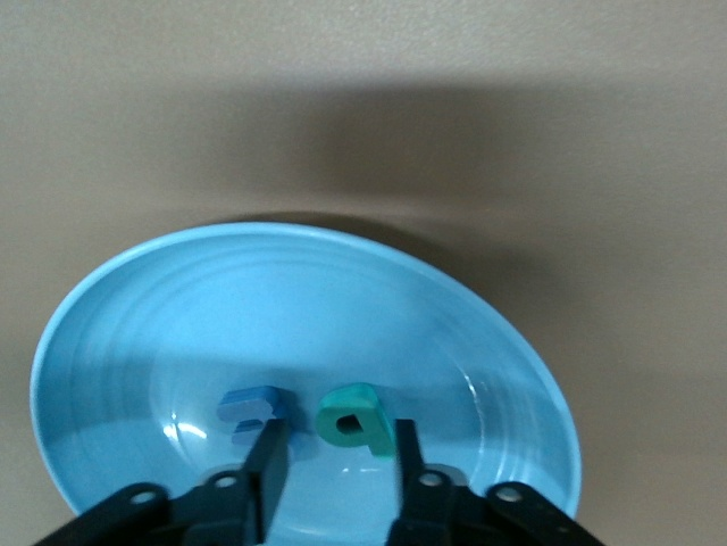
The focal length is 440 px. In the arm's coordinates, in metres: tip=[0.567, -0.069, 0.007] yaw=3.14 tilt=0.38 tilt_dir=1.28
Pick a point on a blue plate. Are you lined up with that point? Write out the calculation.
Blue plate: at (136, 330)
Where the gripper would land: (339, 444)
Error right in the image: about -0.068 m
Error up in the image: about 0.048 m
Image right, in the arm's axes = (cos(yaw), sin(yaw)) = (cos(3.14), sin(3.14)) = (-1.000, 0.002)
Image up, in the arm's axes = (-sin(yaw), cos(yaw)) = (-0.002, -1.000)
Move = error right * image right + error up * image up = -0.068 * (-1.000, 0.002) + 0.048 * (-0.002, -1.000) = (0.068, -0.048) m
Goal = tip + move = (0.567, -0.069) + (0.068, -0.048) = (0.635, -0.117) m
Distance to move = sqrt(0.068^2 + (-0.048)^2) = 0.083 m
Lined up (within 0.02 m)? 0.083 >= 0.02, so no
